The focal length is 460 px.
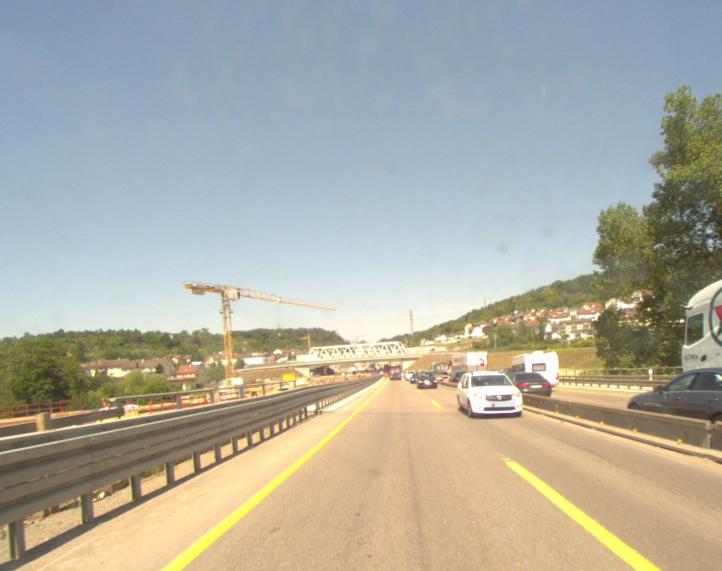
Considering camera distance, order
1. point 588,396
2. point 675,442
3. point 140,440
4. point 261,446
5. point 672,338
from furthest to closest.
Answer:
point 672,338 → point 588,396 → point 261,446 → point 675,442 → point 140,440

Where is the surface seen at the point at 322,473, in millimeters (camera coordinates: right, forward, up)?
(-673, 7761, -3319)

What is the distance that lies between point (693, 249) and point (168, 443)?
4697 cm

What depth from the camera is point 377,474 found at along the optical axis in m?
7.35

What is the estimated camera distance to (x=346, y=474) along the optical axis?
24.4ft

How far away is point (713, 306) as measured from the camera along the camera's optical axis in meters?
11.6

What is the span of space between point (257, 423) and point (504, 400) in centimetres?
848

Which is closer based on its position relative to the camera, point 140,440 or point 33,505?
point 33,505

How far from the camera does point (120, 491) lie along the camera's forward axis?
5.65 meters

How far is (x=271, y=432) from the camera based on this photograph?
13.0 m

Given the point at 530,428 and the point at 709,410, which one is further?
the point at 530,428

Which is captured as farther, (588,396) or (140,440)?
(588,396)

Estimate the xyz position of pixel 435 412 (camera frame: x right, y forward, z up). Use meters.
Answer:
(3.04, 17.71, -5.11)

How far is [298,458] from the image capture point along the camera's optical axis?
370 inches

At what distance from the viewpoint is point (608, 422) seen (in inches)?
373

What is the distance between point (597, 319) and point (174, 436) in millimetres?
49179

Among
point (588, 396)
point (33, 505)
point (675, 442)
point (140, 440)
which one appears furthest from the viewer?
point (588, 396)

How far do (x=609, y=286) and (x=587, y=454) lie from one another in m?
39.9

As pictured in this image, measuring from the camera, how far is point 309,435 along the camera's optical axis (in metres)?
13.1

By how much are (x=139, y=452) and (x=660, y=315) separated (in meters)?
49.3

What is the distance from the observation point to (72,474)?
493 centimetres

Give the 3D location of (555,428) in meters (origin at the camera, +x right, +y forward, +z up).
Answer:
(5.34, 11.67, -3.86)

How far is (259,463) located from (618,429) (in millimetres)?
7577
